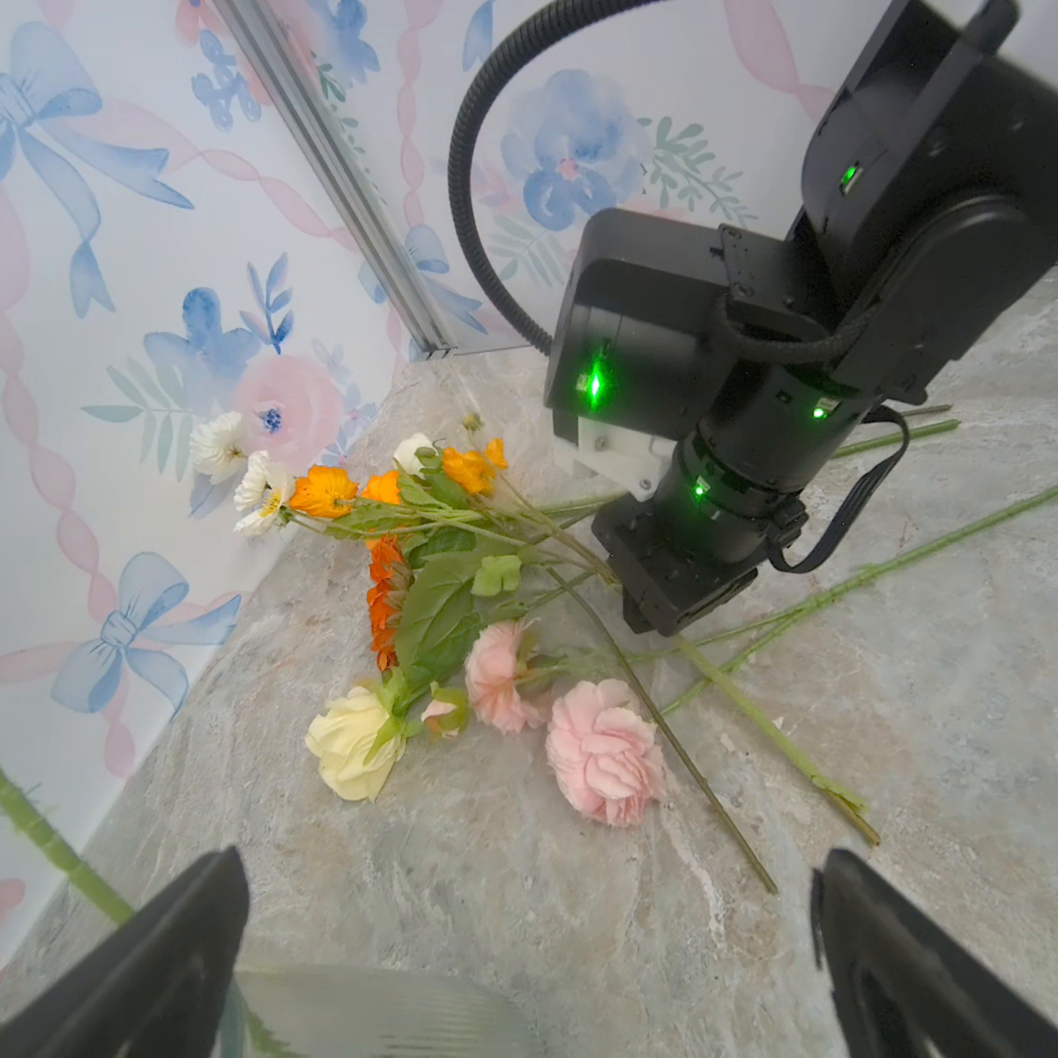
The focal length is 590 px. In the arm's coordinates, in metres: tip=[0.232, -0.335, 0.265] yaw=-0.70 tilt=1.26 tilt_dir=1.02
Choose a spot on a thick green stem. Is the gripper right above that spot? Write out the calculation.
Thick green stem: at (849, 802)
Spot straight below the gripper: (760, 1049)
Error right in the picture ≈ 0.068 m
Error up in the picture ≈ 0.089 m
Picture right, in the arm's axes = (cos(yaw), sin(yaw)) = (cos(-0.70), sin(-0.70)) = (0.765, -0.644)
Picture up, in the arm's axes = (-sin(yaw), cos(yaw)) = (0.644, 0.765)
Move = error right × picture right + error up × picture up = 0.068 × (0.765, -0.644) + 0.089 × (0.644, 0.765) = (0.109, 0.024) m
New position = tip + move = (0.232, -0.335) + (0.109, 0.024) = (0.341, -0.311) m
Length of the move = √(0.109² + 0.024²) = 0.112 m
Lined up (within 0.02 m)? 0.112 ≥ 0.02, so no
